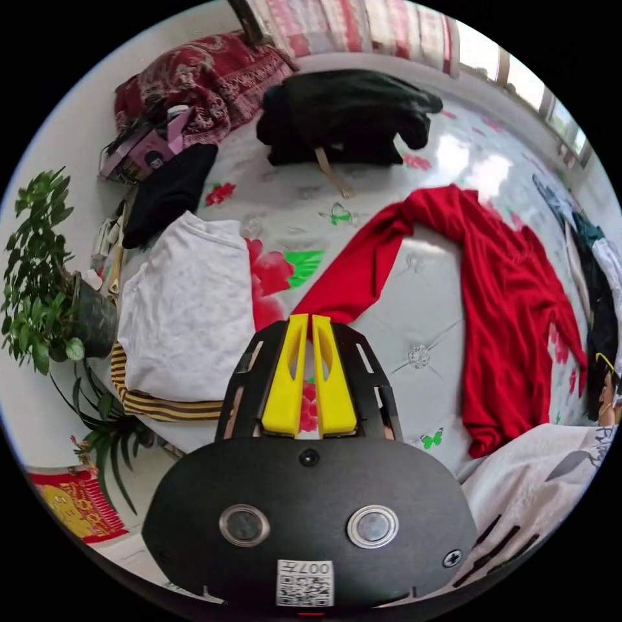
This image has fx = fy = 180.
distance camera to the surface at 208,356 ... 225 millimetres
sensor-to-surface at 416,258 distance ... 283 millimetres
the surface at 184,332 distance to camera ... 217 millimetres
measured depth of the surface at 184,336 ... 217 millimetres
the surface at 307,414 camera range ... 258 millimetres
